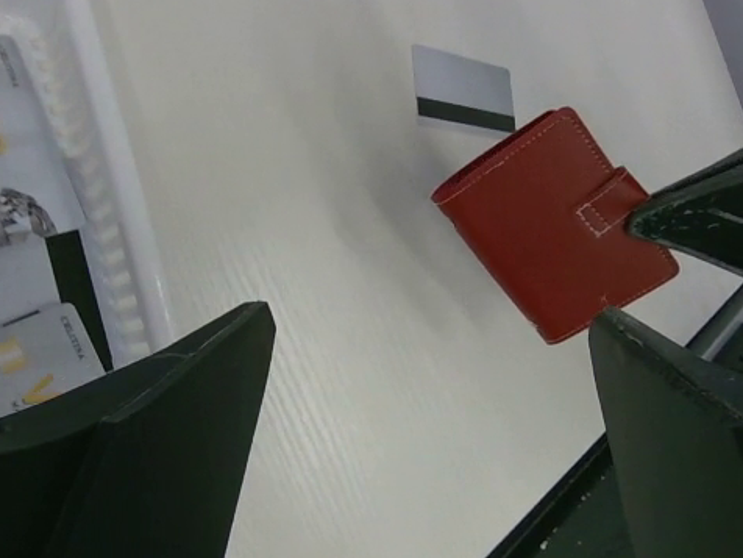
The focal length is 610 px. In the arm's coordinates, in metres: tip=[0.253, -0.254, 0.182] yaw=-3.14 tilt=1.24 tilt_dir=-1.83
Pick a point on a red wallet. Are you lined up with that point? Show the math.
Red wallet: at (542, 203)
Where the gripper would land if lowered vertically: (214, 365)
Error right in the picture ≈ 0.115 m
Error up in the picture ≈ 0.075 m
Picture right, in the arm's axes = (cos(yaw), sin(yaw)) = (cos(-3.14), sin(-3.14)) = (-1.000, -0.002)
Picture up, in the arm's axes = (-sin(yaw), cos(yaw)) = (0.002, -1.000)
Move = error right × picture right + error up × picture up = 0.115 × (-1.000, -0.002) + 0.075 × (0.002, -1.000) = (-0.115, -0.075) m
Goal = tip + move = (0.253, -0.254) + (-0.115, -0.075) = (0.138, -0.329) m
Length of the move = √((-0.115)² + (-0.075)²) = 0.137 m
Lined up (within 0.02 m)? 0.137 ≥ 0.02, so no
